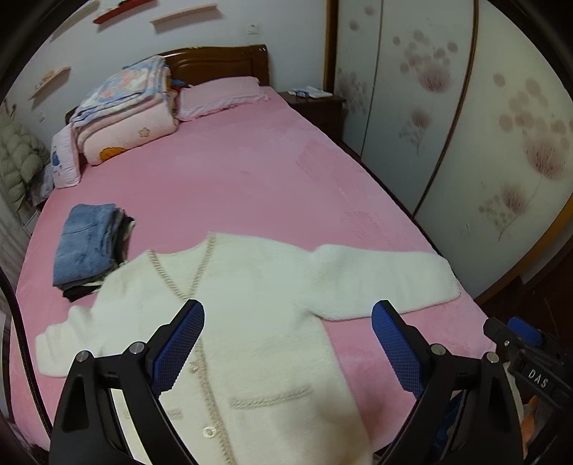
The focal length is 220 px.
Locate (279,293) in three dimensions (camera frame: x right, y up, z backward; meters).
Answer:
(-0.011, -0.105, -0.443)

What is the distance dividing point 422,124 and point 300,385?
4.428 ft

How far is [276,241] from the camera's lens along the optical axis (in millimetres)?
538

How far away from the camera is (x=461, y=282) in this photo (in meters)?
0.981

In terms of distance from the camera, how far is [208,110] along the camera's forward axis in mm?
1162

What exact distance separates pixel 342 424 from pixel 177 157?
3.554 feet

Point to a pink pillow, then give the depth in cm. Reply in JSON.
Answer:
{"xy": [220, 96], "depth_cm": 116.7}

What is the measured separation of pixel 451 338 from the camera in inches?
13.72

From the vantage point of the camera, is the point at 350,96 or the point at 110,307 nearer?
the point at 110,307

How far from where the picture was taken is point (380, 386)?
12.31 inches

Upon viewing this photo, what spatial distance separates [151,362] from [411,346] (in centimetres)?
10.3

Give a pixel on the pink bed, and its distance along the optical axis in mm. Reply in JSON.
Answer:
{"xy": [243, 179], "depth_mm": 718}

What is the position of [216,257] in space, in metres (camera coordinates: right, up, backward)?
(-0.164, -0.037, -0.510)

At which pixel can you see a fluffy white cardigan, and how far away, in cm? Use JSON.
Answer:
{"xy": [258, 308], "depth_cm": 42.6}

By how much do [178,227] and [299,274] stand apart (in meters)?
0.384

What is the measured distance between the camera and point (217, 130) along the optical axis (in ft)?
3.288

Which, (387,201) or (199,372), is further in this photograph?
(387,201)

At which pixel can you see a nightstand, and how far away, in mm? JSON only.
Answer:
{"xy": [315, 103], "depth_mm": 1400}

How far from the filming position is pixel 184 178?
2.441 ft

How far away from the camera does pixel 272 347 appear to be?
14.80 inches

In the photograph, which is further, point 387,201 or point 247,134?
point 247,134
